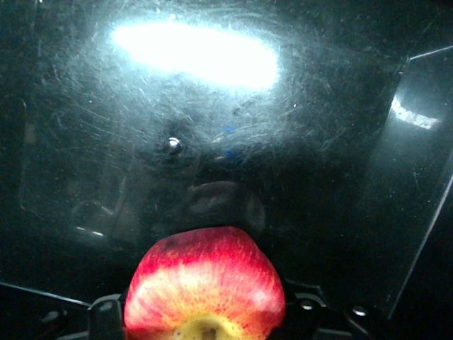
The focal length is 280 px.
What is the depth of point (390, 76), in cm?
13.9
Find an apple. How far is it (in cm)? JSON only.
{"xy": [205, 284], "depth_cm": 9.7}
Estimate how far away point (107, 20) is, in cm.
13.7
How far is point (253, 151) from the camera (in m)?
0.148
